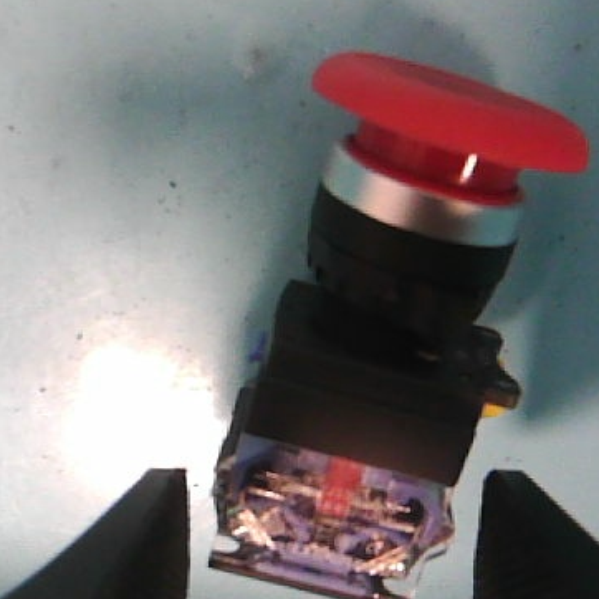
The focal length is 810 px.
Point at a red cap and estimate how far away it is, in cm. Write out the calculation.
Pixel: (444, 131)
Opposite edges: (314, 89), (562, 171)
Size in the image = √((562 - 314)² + (171 - 89)²) = 261 px
Actual size ≈ 3.4 cm
Depth = focal length × actual size / size in the image = 810 × 3.4 / 261 = 10.6 cm
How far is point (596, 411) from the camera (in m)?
0.151
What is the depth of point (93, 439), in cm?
15.7
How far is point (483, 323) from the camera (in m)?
0.147
